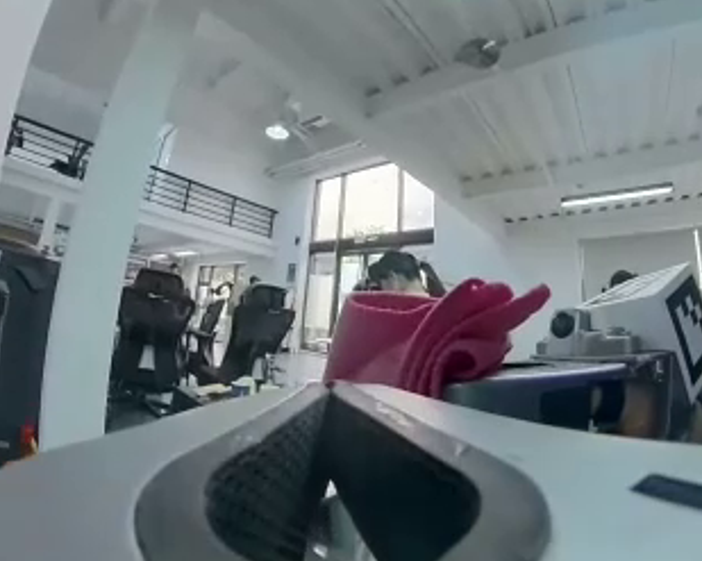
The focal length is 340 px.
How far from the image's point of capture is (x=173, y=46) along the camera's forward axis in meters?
1.166

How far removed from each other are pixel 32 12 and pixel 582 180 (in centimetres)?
516.5

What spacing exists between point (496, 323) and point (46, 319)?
1761 millimetres

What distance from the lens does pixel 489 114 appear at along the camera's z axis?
2.486 meters

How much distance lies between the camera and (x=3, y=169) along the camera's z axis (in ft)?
12.768

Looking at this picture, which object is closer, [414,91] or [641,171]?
[414,91]

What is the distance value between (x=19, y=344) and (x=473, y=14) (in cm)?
280.4

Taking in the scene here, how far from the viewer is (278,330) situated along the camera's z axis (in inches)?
96.52

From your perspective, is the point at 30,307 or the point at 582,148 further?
the point at 582,148

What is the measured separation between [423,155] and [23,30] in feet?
11.989

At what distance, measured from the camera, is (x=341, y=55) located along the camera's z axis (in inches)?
76.82

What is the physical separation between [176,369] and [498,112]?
3.143 meters

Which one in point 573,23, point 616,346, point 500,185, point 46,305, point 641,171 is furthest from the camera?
point 500,185

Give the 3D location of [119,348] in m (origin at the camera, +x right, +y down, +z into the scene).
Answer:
(-1.553, 0.518, 2.069)

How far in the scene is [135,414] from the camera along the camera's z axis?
2260 mm

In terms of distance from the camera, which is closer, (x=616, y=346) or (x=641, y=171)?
(x=616, y=346)

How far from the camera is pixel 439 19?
1.582 m

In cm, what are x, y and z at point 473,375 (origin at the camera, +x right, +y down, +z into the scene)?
(5.1, 4.1, 14.2)

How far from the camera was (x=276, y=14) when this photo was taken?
1567mm

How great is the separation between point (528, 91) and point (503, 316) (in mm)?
2732

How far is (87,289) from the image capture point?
1.014 meters

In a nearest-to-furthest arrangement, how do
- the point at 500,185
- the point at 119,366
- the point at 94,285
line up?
1. the point at 94,285
2. the point at 119,366
3. the point at 500,185

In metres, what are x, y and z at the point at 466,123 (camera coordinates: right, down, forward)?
(1.009, -1.299, 2.653)
